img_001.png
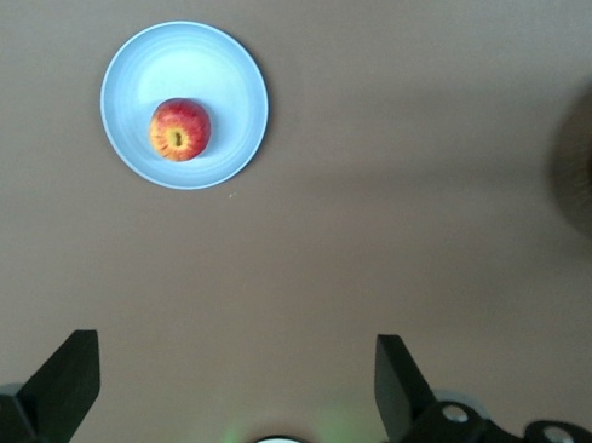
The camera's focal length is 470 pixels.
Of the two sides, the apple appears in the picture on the left.
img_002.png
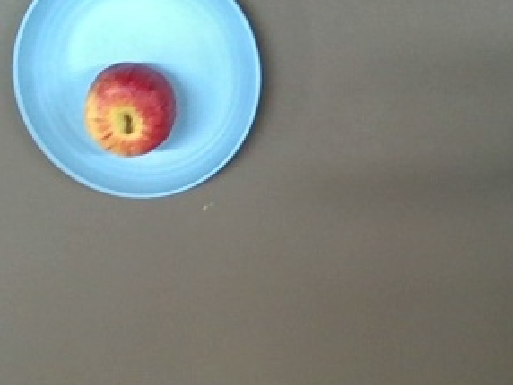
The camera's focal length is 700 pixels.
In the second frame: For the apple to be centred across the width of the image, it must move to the right.
